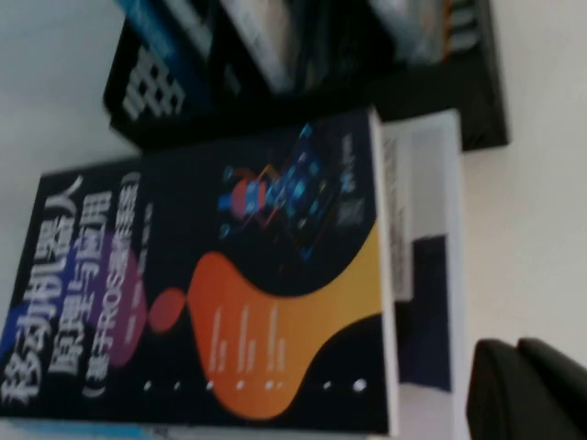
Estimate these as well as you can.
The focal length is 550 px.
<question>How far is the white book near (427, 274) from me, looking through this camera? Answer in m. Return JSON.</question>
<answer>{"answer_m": 0.291}</answer>
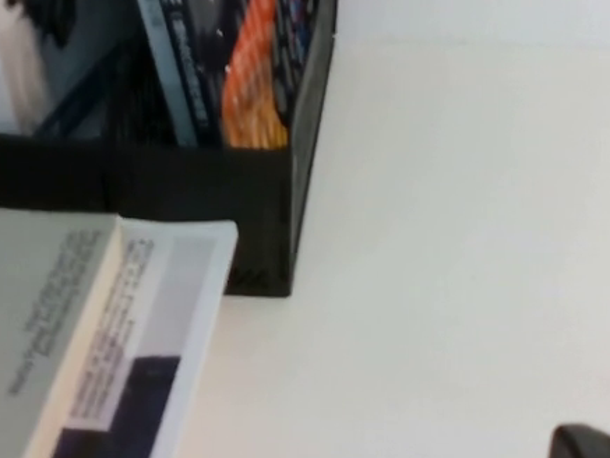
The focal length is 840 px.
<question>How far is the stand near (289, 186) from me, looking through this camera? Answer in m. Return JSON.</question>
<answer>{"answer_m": 0.369}</answer>
